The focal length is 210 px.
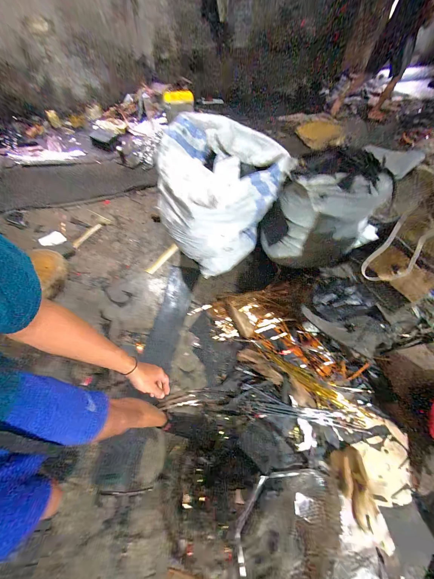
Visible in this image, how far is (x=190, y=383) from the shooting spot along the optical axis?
40.78 inches

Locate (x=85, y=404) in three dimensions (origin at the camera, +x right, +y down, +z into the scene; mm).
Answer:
(-312, 271, 503)

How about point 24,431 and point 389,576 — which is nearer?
point 24,431

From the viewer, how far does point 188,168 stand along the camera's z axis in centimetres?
107.6

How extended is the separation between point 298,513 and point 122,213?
78.29 inches

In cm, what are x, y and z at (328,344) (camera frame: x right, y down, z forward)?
(57.1, 27.9, 108.9)

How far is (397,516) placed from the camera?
77.3 cm

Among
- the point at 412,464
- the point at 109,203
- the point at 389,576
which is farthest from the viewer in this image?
the point at 109,203

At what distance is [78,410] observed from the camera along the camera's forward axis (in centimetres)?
49.3

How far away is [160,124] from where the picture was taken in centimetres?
218.8

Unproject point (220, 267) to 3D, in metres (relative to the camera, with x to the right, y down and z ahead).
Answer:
(0.023, -0.139, 1.338)

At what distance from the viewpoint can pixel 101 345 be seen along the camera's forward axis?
439mm

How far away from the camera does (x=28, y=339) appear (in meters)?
0.35

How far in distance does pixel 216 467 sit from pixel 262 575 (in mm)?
305

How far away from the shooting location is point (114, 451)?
888 mm

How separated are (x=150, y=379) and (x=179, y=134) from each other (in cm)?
113.2

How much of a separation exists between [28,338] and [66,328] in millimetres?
57

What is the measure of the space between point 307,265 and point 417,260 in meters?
0.58

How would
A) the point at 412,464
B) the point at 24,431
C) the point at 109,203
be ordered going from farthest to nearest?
the point at 109,203
the point at 412,464
the point at 24,431

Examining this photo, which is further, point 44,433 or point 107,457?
point 107,457

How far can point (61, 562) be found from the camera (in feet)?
2.36

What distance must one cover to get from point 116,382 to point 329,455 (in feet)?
3.25

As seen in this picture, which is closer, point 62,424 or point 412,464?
point 62,424
